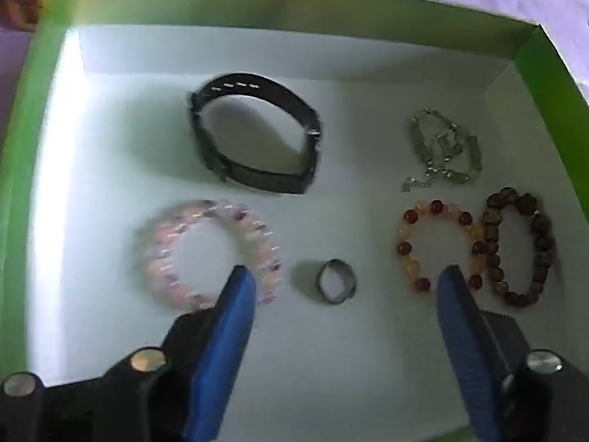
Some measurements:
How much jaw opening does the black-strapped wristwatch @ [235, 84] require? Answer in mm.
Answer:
62 mm.
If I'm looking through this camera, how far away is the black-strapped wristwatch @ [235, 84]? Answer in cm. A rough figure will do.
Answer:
23 cm.
